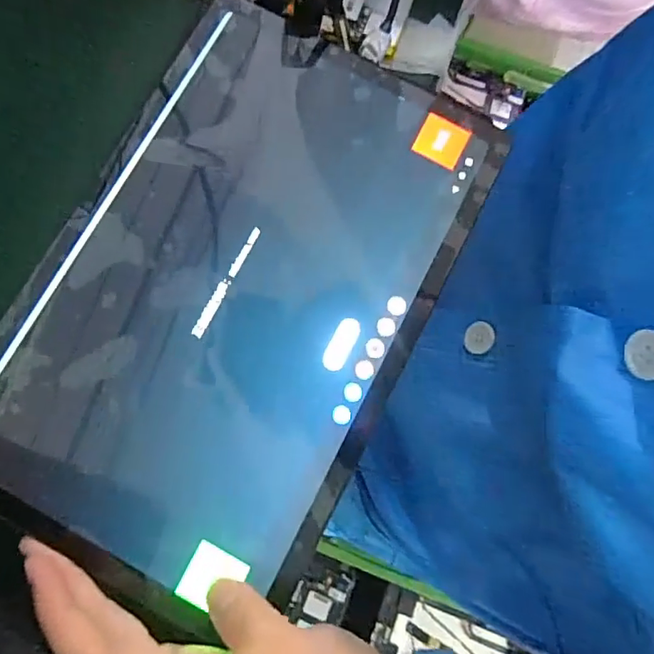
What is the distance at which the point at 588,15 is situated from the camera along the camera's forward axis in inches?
33.28

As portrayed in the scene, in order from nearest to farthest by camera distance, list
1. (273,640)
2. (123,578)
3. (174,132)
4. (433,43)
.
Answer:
1. (273,640)
2. (123,578)
3. (174,132)
4. (433,43)

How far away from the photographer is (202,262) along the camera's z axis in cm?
21.6

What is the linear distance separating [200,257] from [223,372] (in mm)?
49

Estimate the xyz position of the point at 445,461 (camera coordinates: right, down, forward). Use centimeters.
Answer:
(7.1, 8.1, 34.0)

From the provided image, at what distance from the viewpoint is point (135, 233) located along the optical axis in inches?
8.27

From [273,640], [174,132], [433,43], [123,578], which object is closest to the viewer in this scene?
[273,640]

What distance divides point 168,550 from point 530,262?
24.0 centimetres

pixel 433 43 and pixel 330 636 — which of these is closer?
pixel 330 636

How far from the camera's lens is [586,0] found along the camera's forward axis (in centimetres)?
81.5

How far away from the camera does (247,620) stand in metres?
0.178

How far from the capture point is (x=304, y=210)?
22.8cm

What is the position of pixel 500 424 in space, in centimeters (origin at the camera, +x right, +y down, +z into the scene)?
(9.5, 5.3, 31.2)

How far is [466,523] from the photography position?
32.5 centimetres

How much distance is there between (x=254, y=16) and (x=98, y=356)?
0.558 ft

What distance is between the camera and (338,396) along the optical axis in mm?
220

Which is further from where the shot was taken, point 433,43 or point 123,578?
point 433,43

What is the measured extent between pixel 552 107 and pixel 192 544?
12.09 inches

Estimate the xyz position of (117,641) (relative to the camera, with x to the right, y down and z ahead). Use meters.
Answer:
(-0.069, 0.103, 0.174)

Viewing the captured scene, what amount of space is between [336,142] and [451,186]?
0.055 metres

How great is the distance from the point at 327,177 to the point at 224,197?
48 mm

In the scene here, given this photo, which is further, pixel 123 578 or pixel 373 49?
pixel 373 49

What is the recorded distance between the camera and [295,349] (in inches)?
8.66
